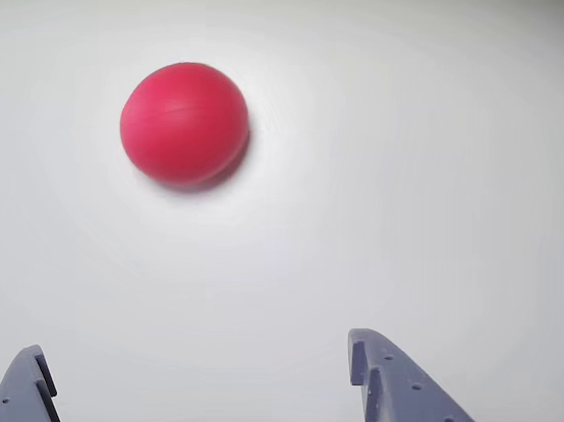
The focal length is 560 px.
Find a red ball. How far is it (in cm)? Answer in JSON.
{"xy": [185, 122], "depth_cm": 22.4}
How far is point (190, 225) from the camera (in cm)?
27.7
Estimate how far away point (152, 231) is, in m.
0.276
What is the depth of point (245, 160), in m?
0.279
